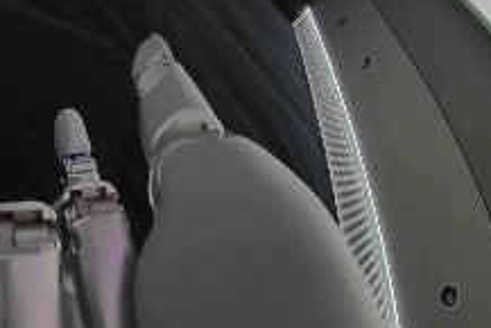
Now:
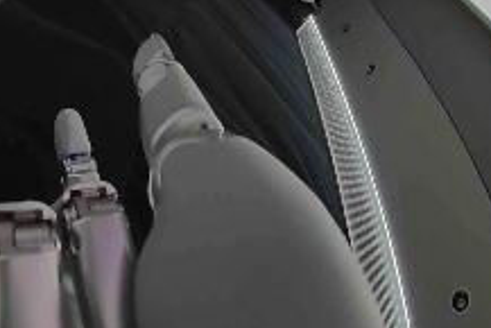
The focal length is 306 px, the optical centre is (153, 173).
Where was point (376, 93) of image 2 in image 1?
[370, 87]
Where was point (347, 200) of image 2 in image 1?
[338, 191]
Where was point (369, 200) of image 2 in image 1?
[360, 190]
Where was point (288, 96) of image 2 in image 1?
[282, 86]
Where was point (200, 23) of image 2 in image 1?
[195, 11]
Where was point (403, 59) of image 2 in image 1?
[398, 55]
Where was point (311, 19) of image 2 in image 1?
[307, 10]
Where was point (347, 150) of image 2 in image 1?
[340, 142]
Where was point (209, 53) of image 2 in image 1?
[203, 40]
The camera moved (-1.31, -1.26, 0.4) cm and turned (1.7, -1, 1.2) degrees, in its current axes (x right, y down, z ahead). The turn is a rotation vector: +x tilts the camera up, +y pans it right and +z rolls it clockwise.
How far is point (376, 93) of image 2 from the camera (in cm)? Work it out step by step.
Same point in image 1: (370, 87)
Lens distortion: too large to triangulate
Depth by eye ≈ 167.5 cm
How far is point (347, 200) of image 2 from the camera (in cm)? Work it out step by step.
Same point in image 1: (338, 191)
Lens distortion: too large to triangulate
Depth by eye ≈ 156.5 cm
